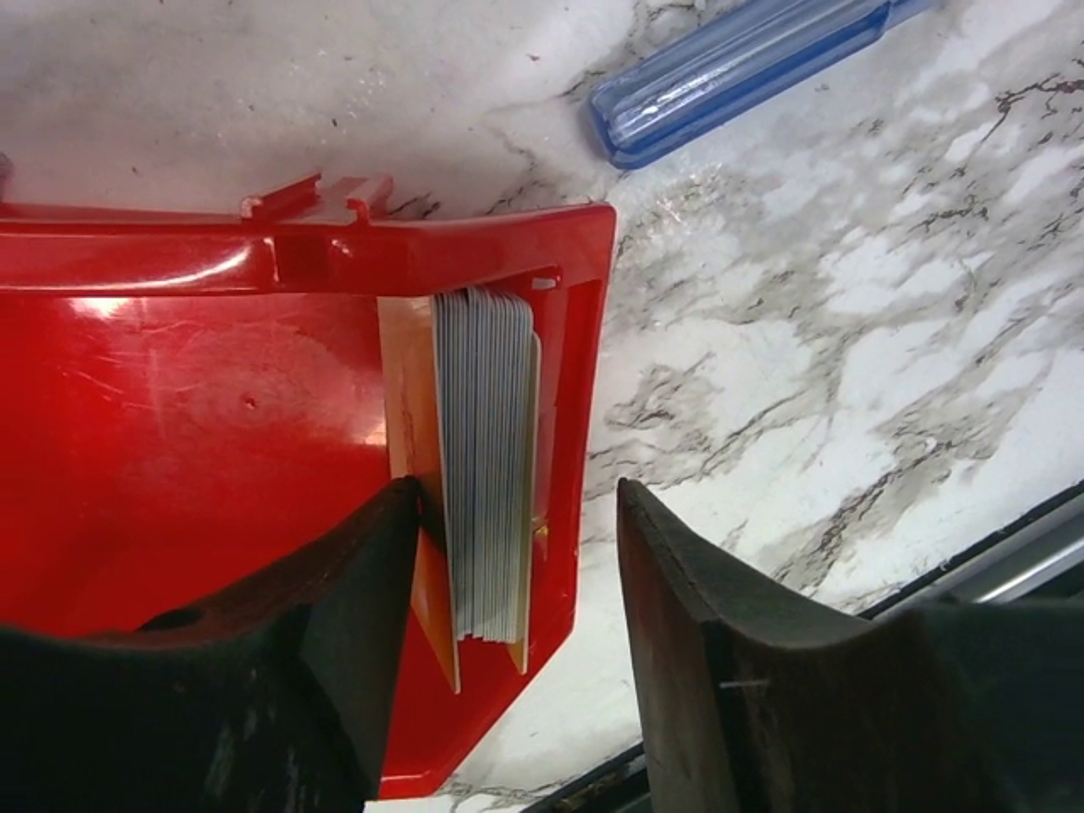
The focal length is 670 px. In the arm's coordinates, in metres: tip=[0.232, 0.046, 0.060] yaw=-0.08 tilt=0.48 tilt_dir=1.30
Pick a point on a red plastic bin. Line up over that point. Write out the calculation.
Red plastic bin: pixel (193, 398)
Where the gripper would land: (521, 498)
Error right in the picture: about -0.086 m
Error up in the picture: about 0.010 m
Picture right, in the arm's axes = (cos(yaw), sin(yaw)) = (cos(-0.08), sin(-0.08)) = (0.997, -0.080)
Picture up, in the arm's axes = (-sin(yaw), cos(yaw)) = (0.080, 0.997)
Move = error right * picture right + error up * picture up = -0.086 * (0.997, -0.080) + 0.010 * (0.080, 0.997) = (-0.085, 0.017) m
New position = tip + move = (0.232, 0.046) + (-0.085, 0.017) = (0.147, 0.063) m
Distance to move = sqrt((-0.085)^2 + 0.017^2) = 0.087 m
Lined up to begin with (within 0.02 m)? 0.087 >= 0.02, so no
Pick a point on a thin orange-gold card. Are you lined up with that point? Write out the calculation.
Thin orange-gold card: pixel (412, 415)
Where the gripper would land: (521, 498)
Error right in the picture: about -0.022 m
Error up in the picture: about 0.021 m
Picture right, in the arm's axes = (cos(yaw), sin(yaw)) = (cos(-0.08), sin(-0.08)) = (0.997, -0.080)
Picture up, in the arm's axes = (-sin(yaw), cos(yaw)) = (0.080, 0.997)
Move = error right * picture right + error up * picture up = -0.022 * (0.997, -0.080) + 0.021 * (0.080, 0.997) = (-0.020, 0.023) m
New position = tip + move = (0.232, 0.046) + (-0.020, 0.023) = (0.212, 0.069) m
Distance to move = sqrt((-0.020)^2 + 0.023^2) = 0.030 m
Lined up (within 0.02 m)? 0.030 >= 0.02, so no
